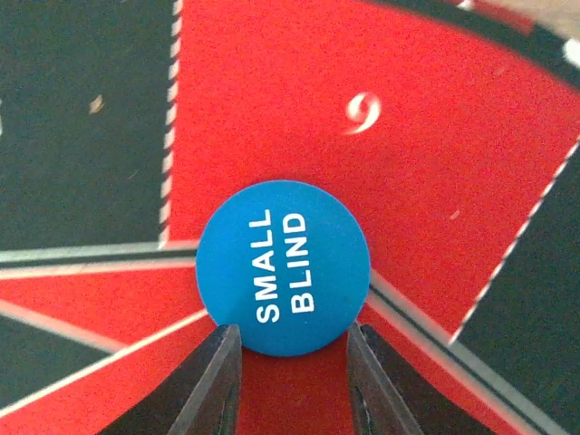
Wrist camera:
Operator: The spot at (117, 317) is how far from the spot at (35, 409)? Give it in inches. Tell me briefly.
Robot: Taking depth into account, the spot at (35, 409) and the spot at (117, 317) are 1.2 inches apart.
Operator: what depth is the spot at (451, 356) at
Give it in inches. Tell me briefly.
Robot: The spot at (451, 356) appears at a camera distance of 3.9 inches.
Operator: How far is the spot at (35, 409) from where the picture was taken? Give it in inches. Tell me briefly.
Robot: The estimated depth of the spot at (35, 409) from the camera is 3.8 inches.
